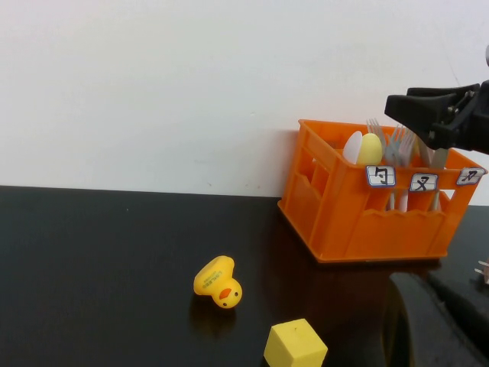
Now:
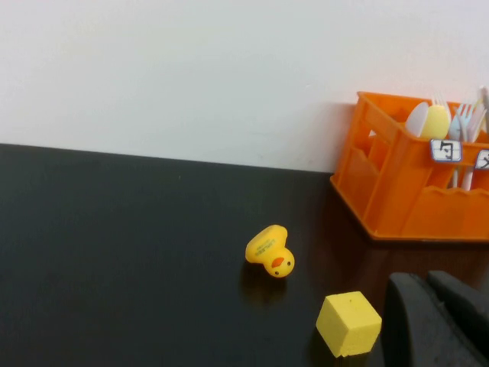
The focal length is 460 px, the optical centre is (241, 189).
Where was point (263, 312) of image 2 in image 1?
[211, 345]
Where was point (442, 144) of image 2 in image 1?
[377, 170]
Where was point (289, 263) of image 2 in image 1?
[236, 293]
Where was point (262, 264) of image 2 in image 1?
[210, 296]
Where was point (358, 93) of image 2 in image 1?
[300, 121]
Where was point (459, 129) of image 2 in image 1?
[393, 154]
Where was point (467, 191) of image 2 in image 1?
[404, 213]
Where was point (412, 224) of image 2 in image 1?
[355, 246]
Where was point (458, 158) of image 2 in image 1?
[393, 183]
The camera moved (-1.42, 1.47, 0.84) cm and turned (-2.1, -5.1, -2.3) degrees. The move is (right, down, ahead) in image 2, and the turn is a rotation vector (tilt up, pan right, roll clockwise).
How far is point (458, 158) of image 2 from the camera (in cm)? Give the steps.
In image 1: (393, 183)
Lens distortion: small
Without the rotation = (393, 183) rotated by (2.1, 5.1, 2.3) degrees = (441, 173)
Shift in x = 441 - 458 = -17 px
Pixels from centre = 441 - 241 = 200 px
Depth = (focal length * move right - pixels from centre * move ahead) / shift = (460 * (-1.42) - 200 * 0.84) / (-17) = (-653.2 - 168) / (-17) = -821.2 / (-17) = 48.3 cm
